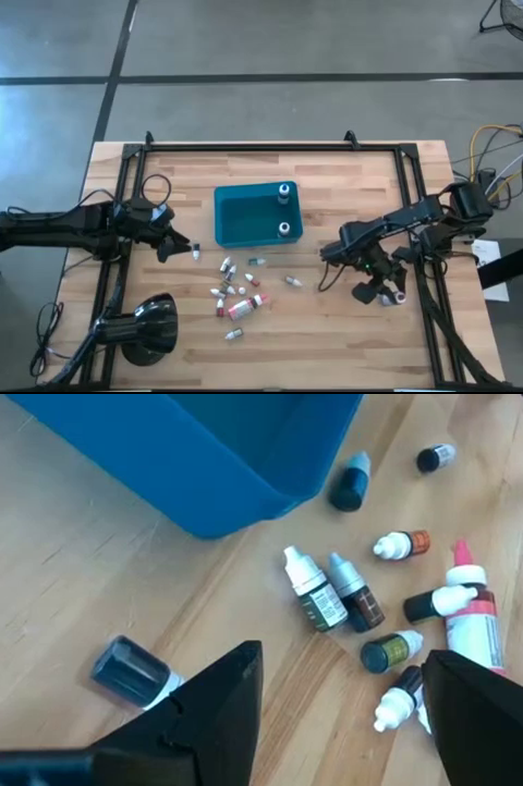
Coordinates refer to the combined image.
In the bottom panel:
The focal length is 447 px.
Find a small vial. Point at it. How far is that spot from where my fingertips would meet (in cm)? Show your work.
Where the fingertips would meet: at (347, 663), depth: about 11.0 cm
Small vial: at (133, 670), depth: about 17.0 cm
Ahead = object depth - fingertip depth = 17.0 - 11.0 = 6.0 cm
Right of the fingertips: about -7.6 cm
Down from the fingertips: about 1.4 cm
Distance = sqrt(ahead^2 + right^2 + down^2) = sqrt(6.0^2 + (-7.6)^2 + 1.4^2) = 9.8 cm
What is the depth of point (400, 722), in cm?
25.4
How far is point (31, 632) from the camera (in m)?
0.168
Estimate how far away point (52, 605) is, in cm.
17.5
